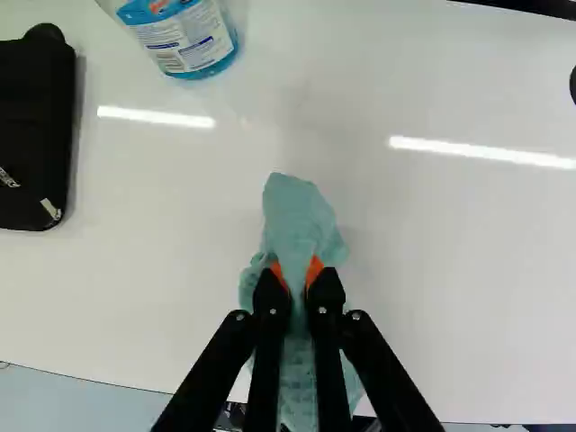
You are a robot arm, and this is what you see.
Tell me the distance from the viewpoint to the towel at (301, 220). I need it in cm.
14.4 cm

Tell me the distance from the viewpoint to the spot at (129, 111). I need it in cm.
30.6 cm

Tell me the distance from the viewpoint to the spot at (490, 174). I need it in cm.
29.2 cm

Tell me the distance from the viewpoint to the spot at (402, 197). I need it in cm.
29.7 cm

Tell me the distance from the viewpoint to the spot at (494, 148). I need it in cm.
29.1 cm

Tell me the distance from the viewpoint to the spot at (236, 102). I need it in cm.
30.1 cm

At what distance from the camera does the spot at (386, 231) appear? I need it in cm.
29.8 cm

